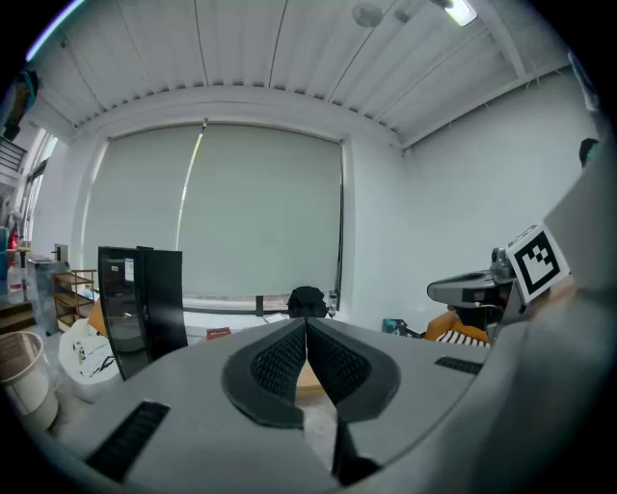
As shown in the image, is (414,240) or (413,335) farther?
(414,240)

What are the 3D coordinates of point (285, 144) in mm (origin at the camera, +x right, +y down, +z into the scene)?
(-236, -1240, 1515)

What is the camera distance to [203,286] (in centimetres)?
119.5

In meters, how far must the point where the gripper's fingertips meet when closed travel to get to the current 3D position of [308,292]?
1.385

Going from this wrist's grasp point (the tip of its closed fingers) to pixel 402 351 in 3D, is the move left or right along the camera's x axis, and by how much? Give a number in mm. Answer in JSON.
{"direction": "right", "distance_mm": 40}

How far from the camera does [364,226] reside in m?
1.479

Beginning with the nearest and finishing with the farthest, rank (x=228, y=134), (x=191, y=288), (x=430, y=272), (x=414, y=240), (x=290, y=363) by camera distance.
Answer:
(x=290, y=363), (x=191, y=288), (x=228, y=134), (x=430, y=272), (x=414, y=240)

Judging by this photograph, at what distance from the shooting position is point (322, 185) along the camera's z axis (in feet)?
5.348

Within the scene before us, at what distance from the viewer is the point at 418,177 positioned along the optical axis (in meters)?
1.618

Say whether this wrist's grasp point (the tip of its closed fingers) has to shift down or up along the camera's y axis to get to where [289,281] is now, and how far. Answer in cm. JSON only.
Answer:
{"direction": "down", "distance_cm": 29.0}

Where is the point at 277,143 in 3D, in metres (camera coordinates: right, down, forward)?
(-0.335, -1.235, 1.482)

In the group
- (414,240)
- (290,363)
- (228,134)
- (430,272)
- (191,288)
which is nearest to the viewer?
(290,363)

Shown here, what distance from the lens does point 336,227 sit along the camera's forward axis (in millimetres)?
1667

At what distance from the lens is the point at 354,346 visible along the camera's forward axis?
6.4 cm

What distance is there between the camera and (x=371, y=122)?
157.2 cm

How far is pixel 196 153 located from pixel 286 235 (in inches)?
54.14

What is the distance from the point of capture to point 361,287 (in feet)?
4.699

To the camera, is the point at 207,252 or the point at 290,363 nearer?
the point at 290,363

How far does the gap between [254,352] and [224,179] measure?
1659mm

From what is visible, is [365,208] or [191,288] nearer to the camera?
[191,288]

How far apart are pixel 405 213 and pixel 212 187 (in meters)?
2.324

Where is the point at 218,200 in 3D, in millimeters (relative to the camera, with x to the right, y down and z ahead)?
(-862, -474, 1277)

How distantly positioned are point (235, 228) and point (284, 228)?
0.486 metres

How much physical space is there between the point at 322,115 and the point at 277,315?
2.339 m

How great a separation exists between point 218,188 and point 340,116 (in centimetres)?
168.3

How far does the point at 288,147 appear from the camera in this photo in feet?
5.002

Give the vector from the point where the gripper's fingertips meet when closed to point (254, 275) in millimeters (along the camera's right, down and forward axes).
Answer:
(-510, 214, 1250)
